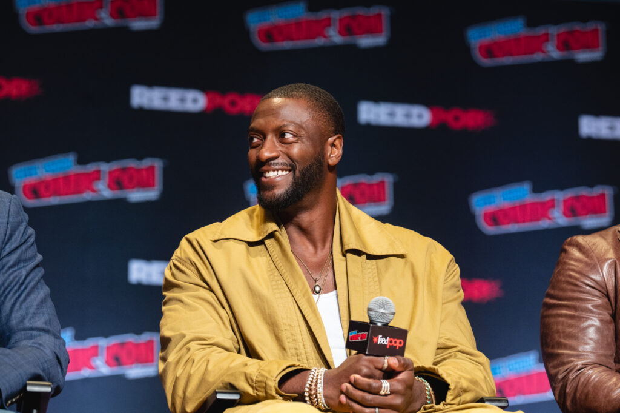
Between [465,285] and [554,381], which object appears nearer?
[554,381]

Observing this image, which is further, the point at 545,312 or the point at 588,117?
the point at 588,117

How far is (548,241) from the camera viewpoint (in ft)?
31.9

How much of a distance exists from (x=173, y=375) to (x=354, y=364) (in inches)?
30.1

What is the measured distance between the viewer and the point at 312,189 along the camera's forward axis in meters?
5.62

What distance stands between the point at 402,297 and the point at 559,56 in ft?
16.7

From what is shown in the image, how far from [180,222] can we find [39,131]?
3.17 ft

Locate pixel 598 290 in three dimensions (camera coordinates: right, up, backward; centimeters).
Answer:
(98, -29, -526)

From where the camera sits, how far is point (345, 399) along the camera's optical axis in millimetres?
4344

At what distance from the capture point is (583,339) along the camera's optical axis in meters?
5.13

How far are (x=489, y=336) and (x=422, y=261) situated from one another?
4.10 m

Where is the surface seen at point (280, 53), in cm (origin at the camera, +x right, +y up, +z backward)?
(-19, 94, -953)

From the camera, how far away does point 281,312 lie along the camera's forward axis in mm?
5070

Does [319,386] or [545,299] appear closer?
[319,386]

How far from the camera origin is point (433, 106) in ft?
32.0

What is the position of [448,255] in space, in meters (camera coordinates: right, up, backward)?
(0.51, -0.18, -5.62)

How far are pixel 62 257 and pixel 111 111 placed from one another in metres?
0.94

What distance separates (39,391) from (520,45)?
6.37 m

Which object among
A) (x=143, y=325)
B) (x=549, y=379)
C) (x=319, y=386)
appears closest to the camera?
(x=319, y=386)

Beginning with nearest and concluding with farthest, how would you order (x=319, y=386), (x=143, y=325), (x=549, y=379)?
(x=319, y=386) < (x=549, y=379) < (x=143, y=325)

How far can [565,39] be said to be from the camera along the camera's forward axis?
33.1 ft

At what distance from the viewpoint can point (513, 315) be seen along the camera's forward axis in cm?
955

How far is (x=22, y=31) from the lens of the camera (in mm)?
8984
